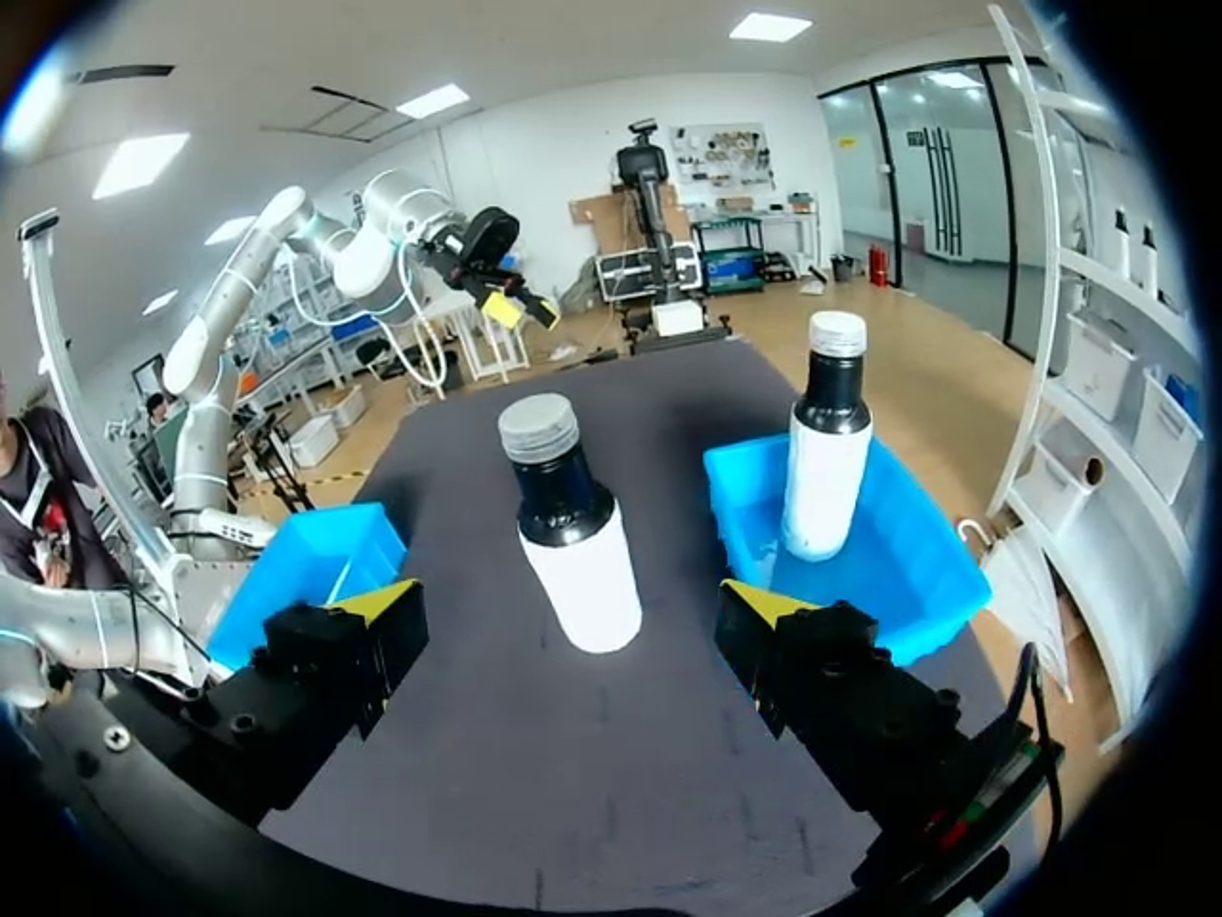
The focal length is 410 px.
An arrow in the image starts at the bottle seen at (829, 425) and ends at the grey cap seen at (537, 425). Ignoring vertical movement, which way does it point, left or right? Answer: left
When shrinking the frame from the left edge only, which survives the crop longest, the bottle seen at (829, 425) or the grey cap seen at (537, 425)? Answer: the bottle
